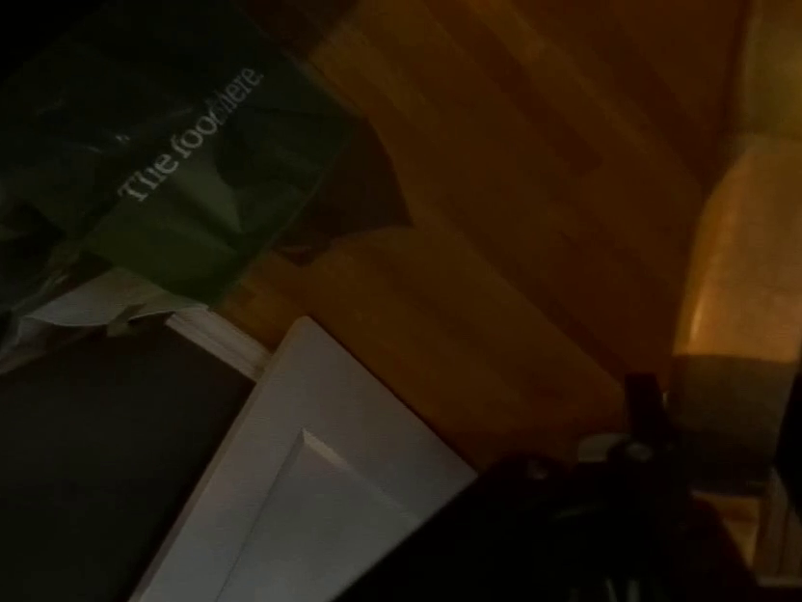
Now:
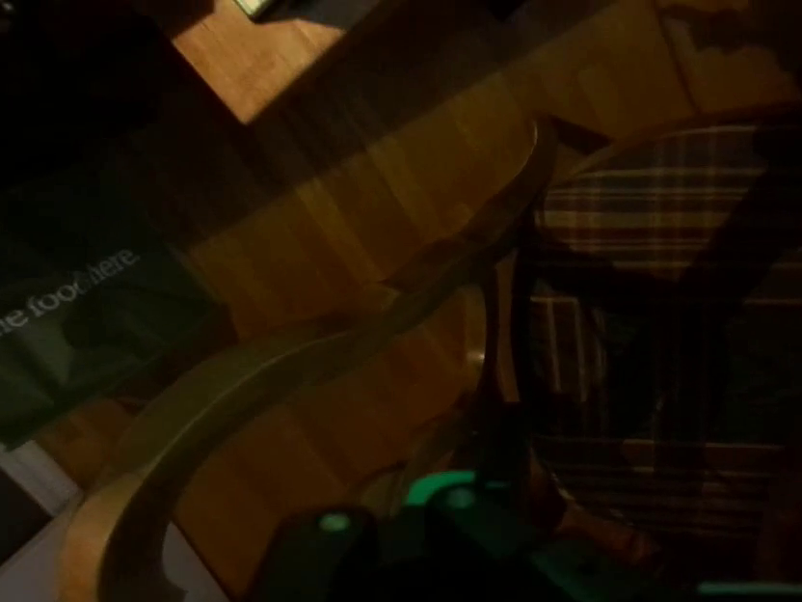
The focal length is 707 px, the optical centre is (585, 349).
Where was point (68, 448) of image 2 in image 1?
[246, 313]
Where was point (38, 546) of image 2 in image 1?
[255, 413]
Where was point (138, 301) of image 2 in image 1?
[280, 124]
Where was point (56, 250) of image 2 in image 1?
[177, 74]
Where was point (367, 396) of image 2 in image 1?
[548, 196]
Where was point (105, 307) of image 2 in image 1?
[250, 136]
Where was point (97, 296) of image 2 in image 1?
[238, 124]
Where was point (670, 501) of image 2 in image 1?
out of view
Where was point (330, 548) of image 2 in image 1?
on the gripper
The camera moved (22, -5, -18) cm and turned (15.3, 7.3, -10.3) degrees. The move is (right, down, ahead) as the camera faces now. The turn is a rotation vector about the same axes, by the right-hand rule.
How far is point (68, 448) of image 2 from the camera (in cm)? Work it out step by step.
In image 1: (246, 313)
Lens distortion: small
Corrected for the turn = (246, 313) rotated by (-15.3, -7.3, 10.3) degrees = (118, 433)
Shift in x = 118 - 68 = 50 px
Pixels from centre = 118 - 585 = -467 px
Depth = (focal length * move right - pixels from centre * move ahead) / shift = (707 * 22 - (-467) * (-18)) / 50 = (15554 - 8406) / 50 = 7148 / 50 = 143.0 cm
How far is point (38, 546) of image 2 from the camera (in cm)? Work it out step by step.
In image 1: (255, 413)
Lens distortion: small
Corrected for the turn = (255, 413) rotated by (-15.3, -7.3, 10.3) degrees = (91, 546)
Shift in x = 91 - 38 = 53 px
Pixels from centre = 91 - 585 = -494 px
Depth = (focal length * move right - pixels from centre * move ahead) / shift = (707 * 22 - (-494) * (-18)) / 53 = (15554 - 8892) / 53 = 6662 / 53 = 125.7 cm
